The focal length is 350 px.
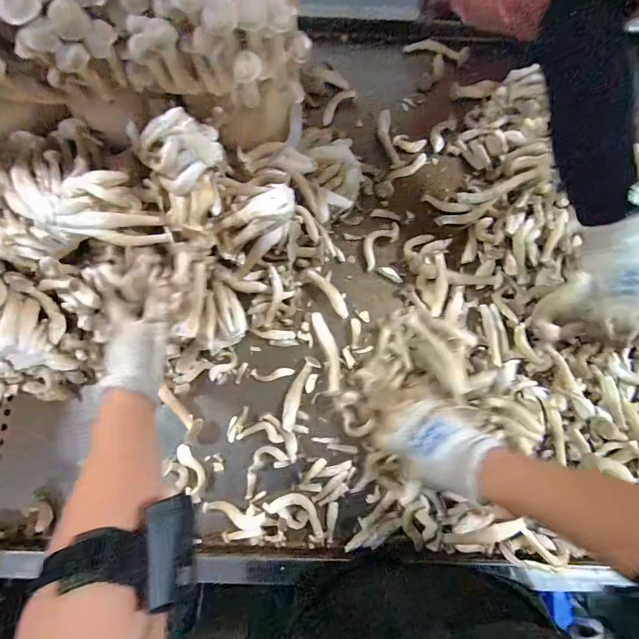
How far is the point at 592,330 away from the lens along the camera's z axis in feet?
1.604

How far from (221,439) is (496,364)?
1.291 ft

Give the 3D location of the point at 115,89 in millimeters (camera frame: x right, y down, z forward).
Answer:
(-208, -235, 360)

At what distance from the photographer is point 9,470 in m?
0.486

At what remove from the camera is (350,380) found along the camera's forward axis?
50.3cm

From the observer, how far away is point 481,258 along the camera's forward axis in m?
0.545

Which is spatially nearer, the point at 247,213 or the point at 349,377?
the point at 247,213

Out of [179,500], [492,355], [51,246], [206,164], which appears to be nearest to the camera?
[179,500]

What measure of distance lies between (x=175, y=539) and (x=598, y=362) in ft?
1.882

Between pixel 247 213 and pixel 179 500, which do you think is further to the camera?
pixel 247 213

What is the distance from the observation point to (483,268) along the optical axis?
541 millimetres

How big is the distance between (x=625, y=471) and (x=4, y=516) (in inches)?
32.70

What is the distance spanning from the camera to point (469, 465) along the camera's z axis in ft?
1.216

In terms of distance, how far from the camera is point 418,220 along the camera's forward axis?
0.560 metres

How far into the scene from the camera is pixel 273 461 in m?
0.481

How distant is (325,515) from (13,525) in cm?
41.5

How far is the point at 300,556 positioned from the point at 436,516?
18.1 centimetres

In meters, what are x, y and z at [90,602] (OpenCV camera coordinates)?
(-0.158, 0.195, 0.243)

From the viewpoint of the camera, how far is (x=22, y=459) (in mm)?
500

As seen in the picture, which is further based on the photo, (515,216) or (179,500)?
(515,216)

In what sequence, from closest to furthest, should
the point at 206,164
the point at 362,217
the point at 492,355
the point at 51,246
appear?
the point at 206,164 → the point at 51,246 → the point at 492,355 → the point at 362,217

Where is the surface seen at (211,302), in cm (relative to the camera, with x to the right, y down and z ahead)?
(-13.8, -2.2, 45.3)

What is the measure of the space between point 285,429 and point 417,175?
0.445 m
